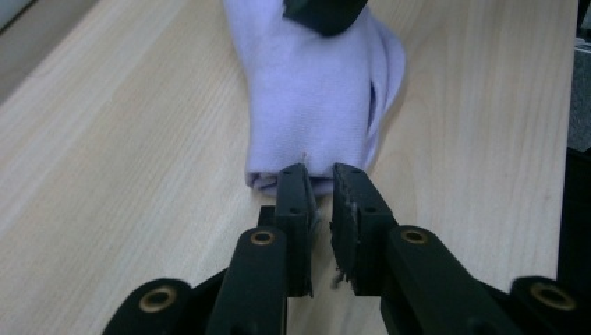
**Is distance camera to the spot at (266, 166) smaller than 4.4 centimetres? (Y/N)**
N

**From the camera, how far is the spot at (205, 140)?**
roughly 12.8 centimetres

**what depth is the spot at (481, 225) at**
roughly 11.2 centimetres

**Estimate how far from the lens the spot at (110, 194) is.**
roughly 12.1 centimetres

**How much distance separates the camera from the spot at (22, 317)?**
roughly 10.6 centimetres

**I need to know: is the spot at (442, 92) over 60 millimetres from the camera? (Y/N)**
Y

